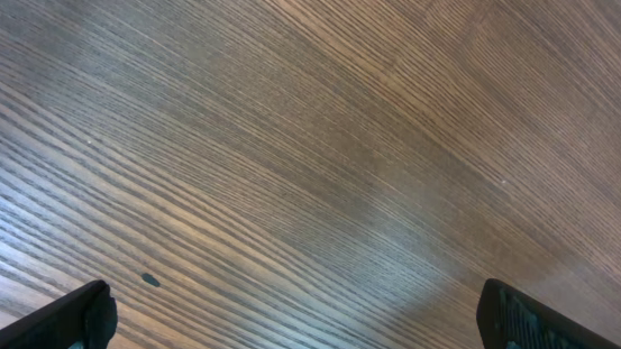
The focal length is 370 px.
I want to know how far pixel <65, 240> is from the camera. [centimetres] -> 21.7
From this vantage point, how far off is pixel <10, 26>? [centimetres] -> 18.7
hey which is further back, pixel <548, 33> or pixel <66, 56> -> pixel <548, 33>
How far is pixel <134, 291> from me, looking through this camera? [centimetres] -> 23.5
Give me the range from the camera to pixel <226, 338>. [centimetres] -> 25.9
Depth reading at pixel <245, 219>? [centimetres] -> 24.4
